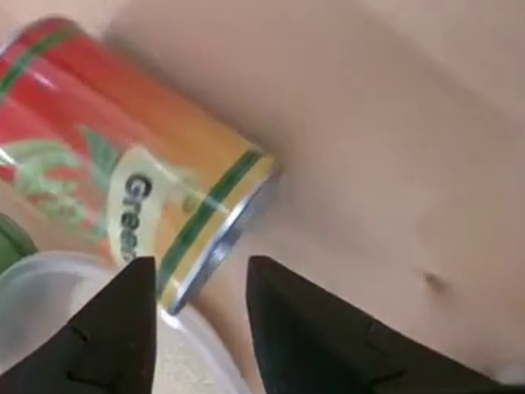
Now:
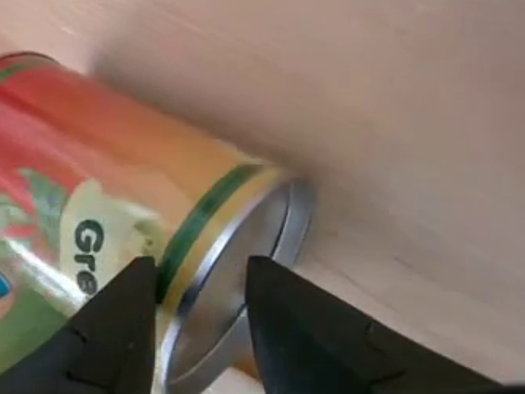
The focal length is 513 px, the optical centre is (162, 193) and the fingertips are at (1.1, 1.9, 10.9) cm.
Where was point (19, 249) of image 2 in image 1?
[54, 189]
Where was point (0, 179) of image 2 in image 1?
[53, 131]
